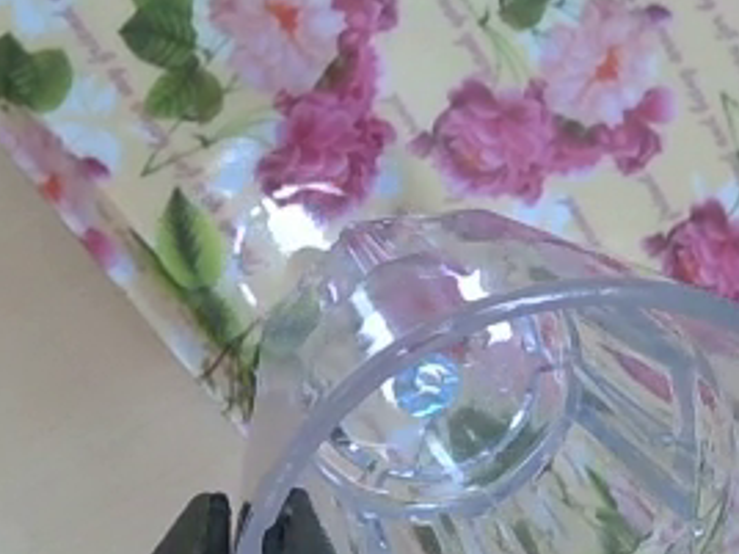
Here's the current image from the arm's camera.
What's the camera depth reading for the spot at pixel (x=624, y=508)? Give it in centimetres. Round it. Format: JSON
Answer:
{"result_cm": 23}
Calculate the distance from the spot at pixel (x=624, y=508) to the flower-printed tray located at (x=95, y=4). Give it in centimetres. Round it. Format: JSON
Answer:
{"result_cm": 16}
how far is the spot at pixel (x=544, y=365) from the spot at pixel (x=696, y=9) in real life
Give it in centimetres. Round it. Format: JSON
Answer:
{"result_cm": 12}
